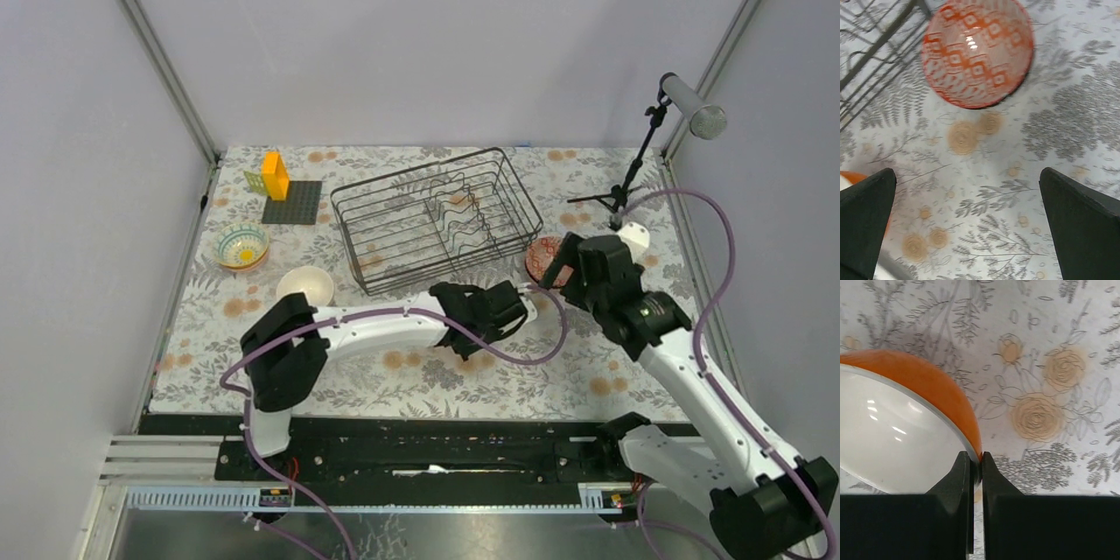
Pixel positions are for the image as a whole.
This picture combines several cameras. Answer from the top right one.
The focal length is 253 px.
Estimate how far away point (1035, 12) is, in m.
0.303
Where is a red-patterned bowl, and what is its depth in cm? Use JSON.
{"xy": [977, 52], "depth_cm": 29.9}
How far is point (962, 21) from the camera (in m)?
0.281
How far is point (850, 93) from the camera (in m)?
0.389
